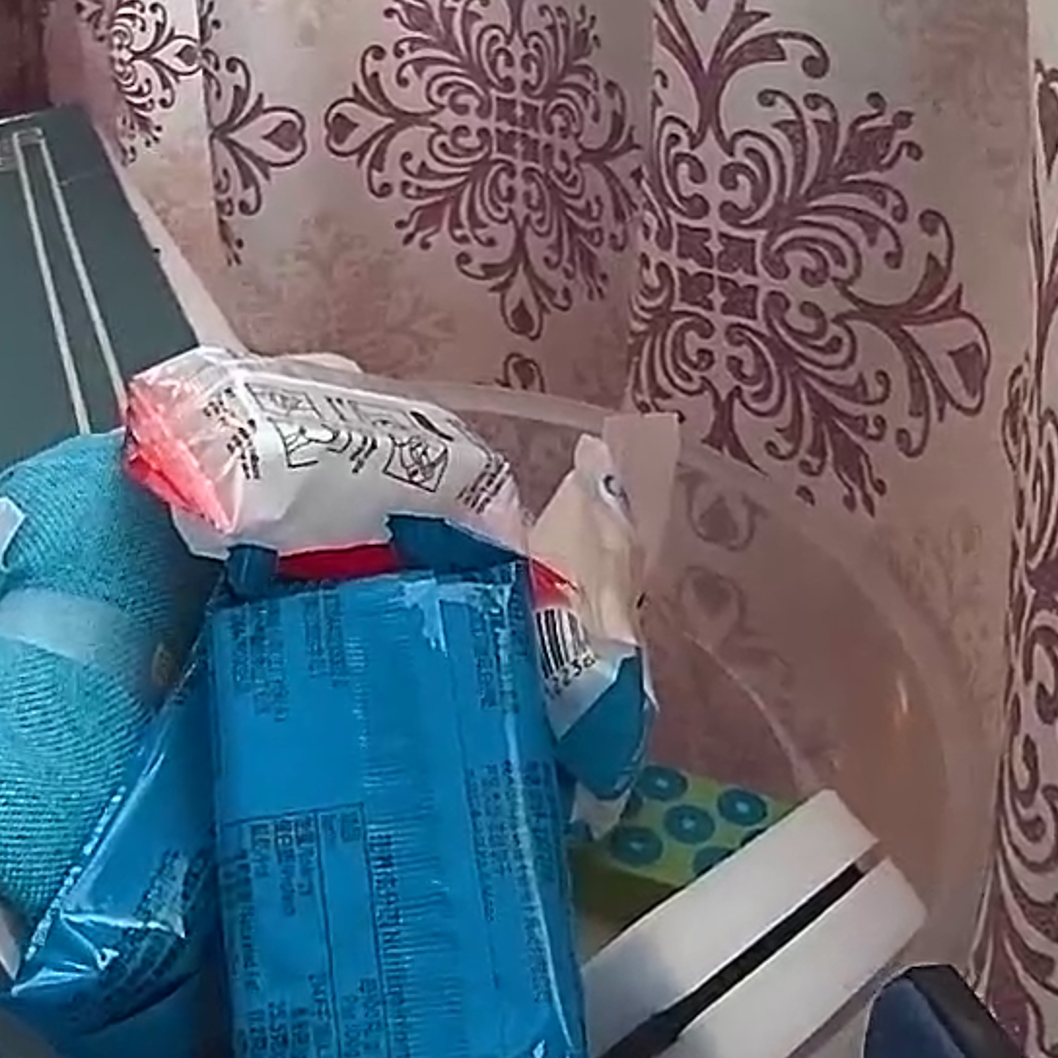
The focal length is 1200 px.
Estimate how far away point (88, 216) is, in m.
0.509
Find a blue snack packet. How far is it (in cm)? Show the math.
Position in the image: (393, 889)
Edge pixels: (219, 884), (563, 844)
Apparent size = √((563 - 219)² + (884 - 844)²) = 346 px
Physical size ≈ 4.6 cm
Depth = focal length · physical size / apparent size = 1200 · 4.6 / 346 = 16.0 cm
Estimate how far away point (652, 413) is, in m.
0.284
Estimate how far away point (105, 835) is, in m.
0.168
